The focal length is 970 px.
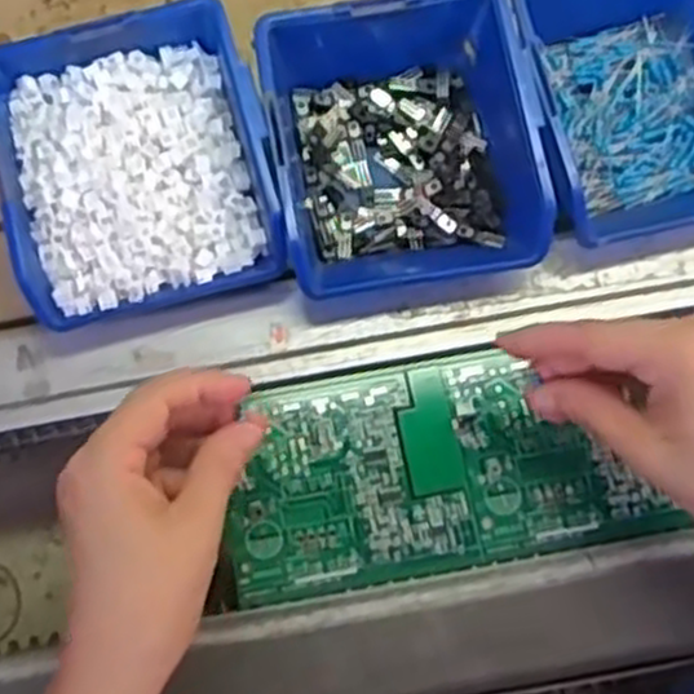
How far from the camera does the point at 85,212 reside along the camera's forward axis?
43.5cm

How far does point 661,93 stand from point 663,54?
0.070ft

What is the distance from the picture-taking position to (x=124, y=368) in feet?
1.482

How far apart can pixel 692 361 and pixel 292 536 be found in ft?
0.632

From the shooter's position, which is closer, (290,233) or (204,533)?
(204,533)

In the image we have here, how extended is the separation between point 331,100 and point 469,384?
159 millimetres

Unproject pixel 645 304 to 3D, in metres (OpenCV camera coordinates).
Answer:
(0.143, -0.021, 0.471)

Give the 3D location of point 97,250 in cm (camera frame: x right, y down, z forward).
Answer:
(-11.3, -4.4, 43.6)

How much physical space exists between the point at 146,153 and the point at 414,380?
16.5cm

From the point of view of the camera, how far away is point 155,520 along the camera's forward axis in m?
0.352

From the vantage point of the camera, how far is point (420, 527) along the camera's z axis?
448mm

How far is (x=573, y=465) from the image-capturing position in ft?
1.492

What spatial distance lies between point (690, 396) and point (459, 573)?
13.8 cm

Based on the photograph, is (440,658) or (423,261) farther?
(423,261)

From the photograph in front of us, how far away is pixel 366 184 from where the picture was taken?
48.6 cm

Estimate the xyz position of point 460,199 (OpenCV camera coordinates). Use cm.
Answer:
(5.6, -7.3, 47.5)

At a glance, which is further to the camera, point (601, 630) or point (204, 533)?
point (601, 630)

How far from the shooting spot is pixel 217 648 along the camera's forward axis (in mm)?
425

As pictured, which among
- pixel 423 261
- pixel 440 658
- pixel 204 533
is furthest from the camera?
pixel 423 261

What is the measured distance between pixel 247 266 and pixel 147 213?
52 mm

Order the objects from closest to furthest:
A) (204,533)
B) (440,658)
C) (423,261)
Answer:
(204,533)
(440,658)
(423,261)

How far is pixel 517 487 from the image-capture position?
1.487 feet

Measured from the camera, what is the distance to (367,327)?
0.461 m
